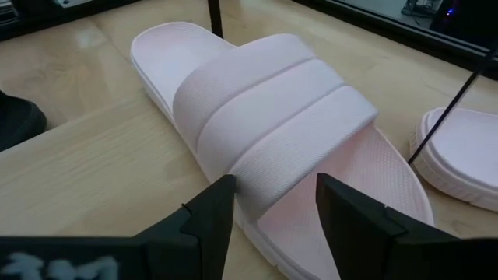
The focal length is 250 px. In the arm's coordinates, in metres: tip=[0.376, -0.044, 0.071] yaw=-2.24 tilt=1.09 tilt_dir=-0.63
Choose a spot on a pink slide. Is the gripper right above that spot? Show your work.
Pink slide: at (268, 116)
Spot straight below the gripper: (274, 184)
Gap right in the picture ≈ -0.001 m
Gap up in the picture ≈ 0.027 m
Picture right, in the arm's axes = (cos(yaw), sin(yaw)) = (cos(-2.24), sin(-2.24)) = (-0.620, -0.784)
Picture up, in the arm's axes = (-sin(yaw), cos(yaw)) = (0.784, -0.620)
Move = gap right · picture right + gap up · picture up = -0.001 · (-0.620, -0.784) + 0.027 · (0.784, -0.620) = (0.022, -0.016) m
Goal = tip + move = (0.376, -0.044) + (0.022, -0.016) = (0.398, -0.060) m
Distance to move = √(0.022² + (-0.016)²) = 0.027 m
Lined up (within 0.02 m)? 0.027 ≥ 0.02, so no
